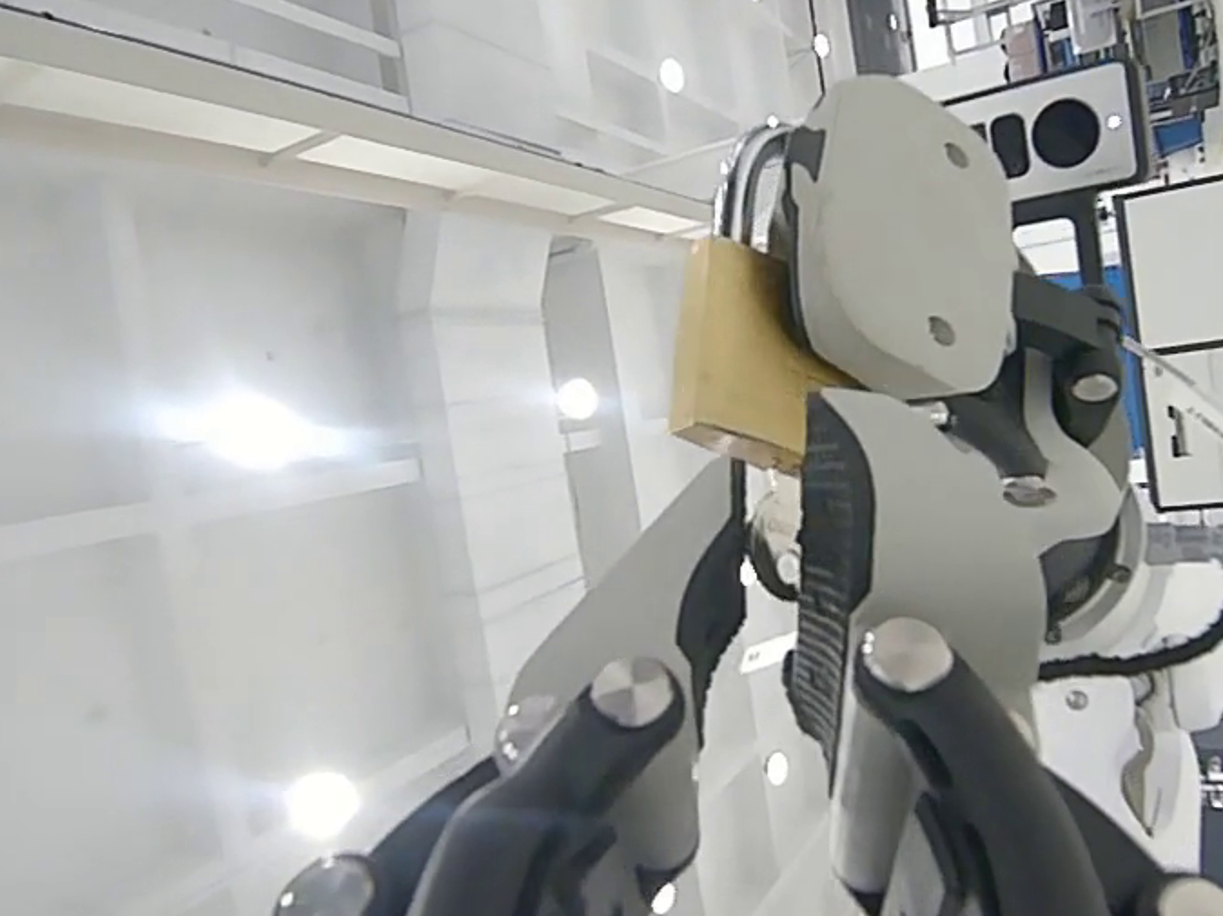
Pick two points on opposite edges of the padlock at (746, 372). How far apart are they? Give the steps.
Real size ≈ 3.1 cm
Endpoints: (718, 450), (783, 275)
Size in pixels = √((783 − 718)² + (450 − 275)²) = 187 px
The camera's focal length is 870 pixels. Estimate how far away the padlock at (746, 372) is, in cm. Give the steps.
Depth = focal length × real size / size in pixels = 870 × 3.1 / 187 = 14.4 cm
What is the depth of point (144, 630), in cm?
297.0
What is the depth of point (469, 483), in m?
3.978
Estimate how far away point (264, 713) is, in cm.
329.1
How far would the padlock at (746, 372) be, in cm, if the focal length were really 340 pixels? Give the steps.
Depth = focal length × real size / size in pixels = 340 × 3.1 / 187 = 5.6 cm
